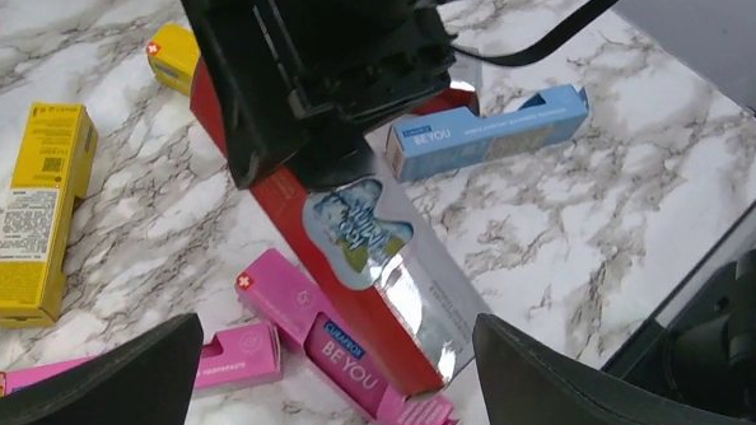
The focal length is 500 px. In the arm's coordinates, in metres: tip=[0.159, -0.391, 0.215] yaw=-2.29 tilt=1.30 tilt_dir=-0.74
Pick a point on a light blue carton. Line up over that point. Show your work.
Light blue carton: pixel (434, 144)
Going straight down, the gripper lands at: (318, 417)
Gap right in the image ≈ 0.080 m
Gap up in the image ≈ 0.192 m
Image right, in the arm's axes = (cos(yaw), sin(yaw)) = (cos(-2.29), sin(-2.29)) = (-0.659, -0.752)
Image up, in the arm's axes = (-sin(yaw), cos(yaw)) = (0.752, -0.659)
Move = gap right × image right + gap up × image up = 0.080 × (-0.659, -0.752) + 0.192 × (0.752, -0.659) = (0.092, -0.187) m
Goal = tip + move = (0.159, -0.391) + (0.092, -0.187) = (0.251, -0.578) m
Distance to move = √(0.092² + (-0.187)²) = 0.208 m
Lined up to begin with (within 0.02 m)? 0.208 ≥ 0.02, so no
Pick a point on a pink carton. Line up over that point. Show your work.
Pink carton: pixel (273, 288)
Going straight down, the gripper lands at: (318, 417)
Gap right in the image ≈ -0.033 m
Gap up in the image ≈ 0.076 m
Image right, in the arm's axes = (cos(yaw), sin(yaw)) = (cos(-2.29), sin(-2.29)) = (-0.659, -0.752)
Image up, in the arm's axes = (-sin(yaw), cos(yaw)) = (0.752, -0.659)
Move = gap right × image right + gap up × image up = -0.033 × (-0.659, -0.752) + 0.076 × (0.752, -0.659) = (0.079, -0.025) m
Goal = tip + move = (0.159, -0.391) + (0.079, -0.025) = (0.238, -0.416) m
Distance to move = √(0.079² + (-0.025)²) = 0.083 m
Lined up to begin with (within 0.02 m)? 0.083 ≥ 0.02, so no
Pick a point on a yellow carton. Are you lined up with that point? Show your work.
Yellow carton: pixel (24, 285)
Going straight down, the gripper lands at: (318, 417)
Gap right in the image ≈ -0.191 m
Gap up in the image ≈ 0.074 m
Image right, in the arm's axes = (cos(yaw), sin(yaw)) = (cos(-2.29), sin(-2.29)) = (-0.659, -0.752)
Image up, in the arm's axes = (-sin(yaw), cos(yaw)) = (0.752, -0.659)
Move = gap right × image right + gap up × image up = -0.191 × (-0.659, -0.752) + 0.074 × (0.752, -0.659) = (0.182, 0.095) m
Goal = tip + move = (0.159, -0.391) + (0.182, 0.095) = (0.341, -0.296) m
Distance to move = √(0.182² + 0.095²) = 0.205 m
Lined up (within 0.02 m)? 0.205 ≥ 0.02, so no
